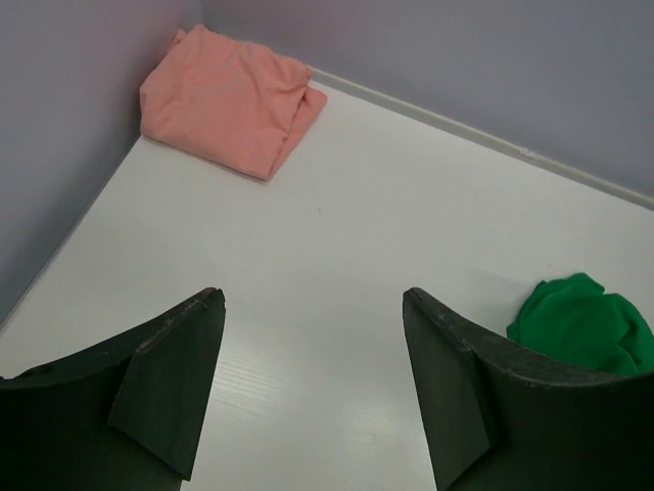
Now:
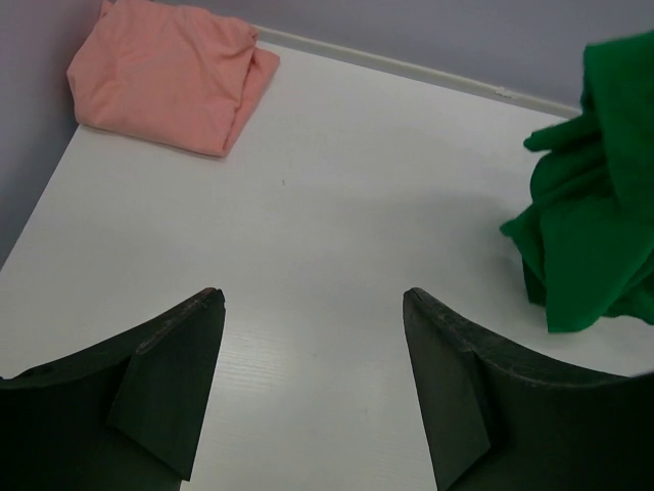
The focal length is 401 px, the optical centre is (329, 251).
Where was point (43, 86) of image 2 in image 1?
[117, 98]
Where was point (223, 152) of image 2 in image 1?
[268, 177]
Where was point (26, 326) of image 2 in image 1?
[71, 312]
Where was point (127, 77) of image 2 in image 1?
[191, 98]
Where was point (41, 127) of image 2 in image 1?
[109, 133]
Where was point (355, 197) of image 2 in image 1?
[382, 233]
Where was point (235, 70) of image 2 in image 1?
[287, 104]
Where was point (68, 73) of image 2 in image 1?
[141, 89]
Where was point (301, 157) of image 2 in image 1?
[338, 189]
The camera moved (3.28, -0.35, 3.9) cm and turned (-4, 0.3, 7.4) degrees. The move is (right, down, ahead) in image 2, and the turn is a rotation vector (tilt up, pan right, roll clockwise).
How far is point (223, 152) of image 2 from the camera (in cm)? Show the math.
In image 1: (268, 177)
Lens distortion: small
Corrected for the turn = (268, 177) rotated by (4, -0.3, -7.4) degrees = (254, 156)
Parallax in x = 254 - 223 = 31 px
Pixels from centre = 254 - 329 = -75 px
Depth = (focal length * move right - pixels from centre * move ahead) / parallax = (401 * 3.28 - (-75) * 3.9) / 31 = (1315.28 - (-292.5)) / 31 = 1607.78 / 31 = 51.9 cm
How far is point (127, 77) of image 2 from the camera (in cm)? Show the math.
In image 1: (191, 98)
Lens distortion: small
Corrected for the turn = (191, 98) rotated by (4, -0.3, -7.4) degrees = (164, 85)
Parallax in x = 164 - 127 = 37 px
Pixels from centre = 164 - 329 = -165 px
Depth = (focal length * move right - pixels from centre * move ahead) / parallax = (401 * 3.28 - (-165) * 3.9) / 37 = (1315.28 - (-643.5)) / 37 = 1958.78 / 37 = 52.9 cm
